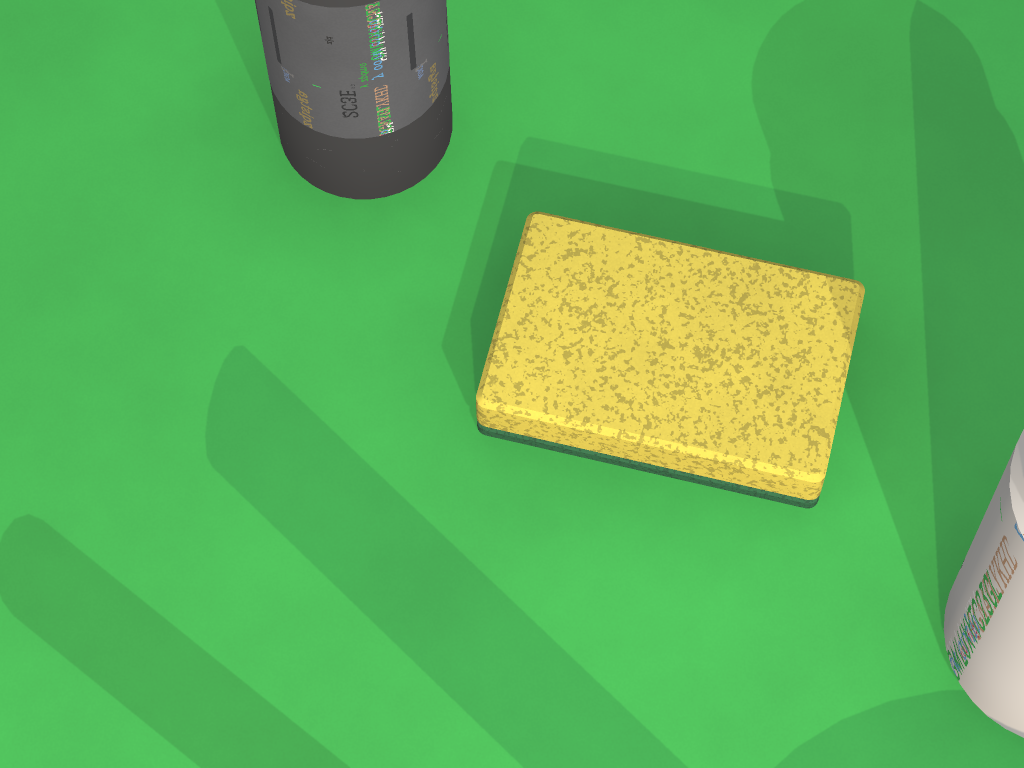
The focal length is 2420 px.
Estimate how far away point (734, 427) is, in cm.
75.8
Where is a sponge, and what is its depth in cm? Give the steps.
Position in the image: (670, 359)
Opposite edges: (497, 320), (841, 396)
Size in the image = sqrt((841 - 497)^2 + (396 - 320)^2) = 352 px
True size ≈ 11.2 cm
Distance = focal length * true size / size in the image = 2420 * 11.2 / 352 = 77.0 cm
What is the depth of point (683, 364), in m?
0.77
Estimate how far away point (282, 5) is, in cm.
72.6
